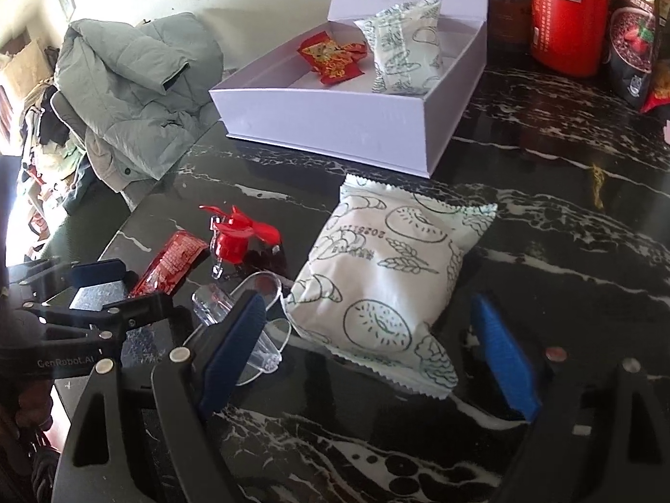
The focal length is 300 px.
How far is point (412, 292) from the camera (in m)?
0.106
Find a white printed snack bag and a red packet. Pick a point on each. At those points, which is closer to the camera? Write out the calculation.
White printed snack bag: at (386, 278), depth ≈ 11.0 cm
Red packet: at (333, 56), depth ≈ 31.2 cm
Compare the depths: 11.0 < 31.2
Closer to the camera: white printed snack bag
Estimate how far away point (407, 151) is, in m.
0.191
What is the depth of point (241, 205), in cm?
21.5
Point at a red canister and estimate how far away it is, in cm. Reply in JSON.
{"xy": [567, 15], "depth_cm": 22.2}
